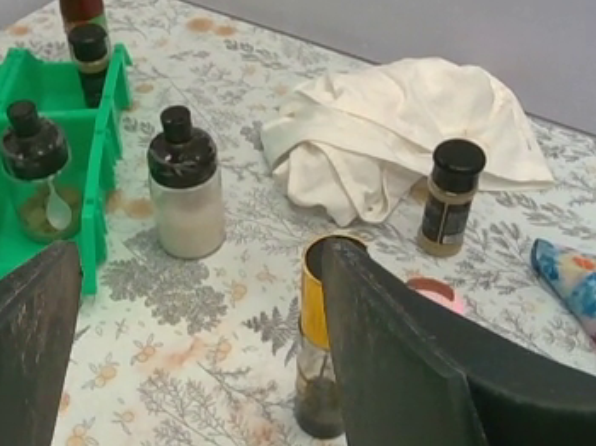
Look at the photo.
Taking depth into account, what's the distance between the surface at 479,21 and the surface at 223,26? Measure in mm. ~334 mm.
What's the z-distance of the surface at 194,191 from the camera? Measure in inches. ~21.6 in.
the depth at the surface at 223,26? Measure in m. ~0.899 m.
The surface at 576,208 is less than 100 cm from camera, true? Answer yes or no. Yes.
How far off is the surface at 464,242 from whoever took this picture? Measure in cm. ~63.2 cm.
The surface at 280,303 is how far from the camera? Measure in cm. ~57.7 cm.
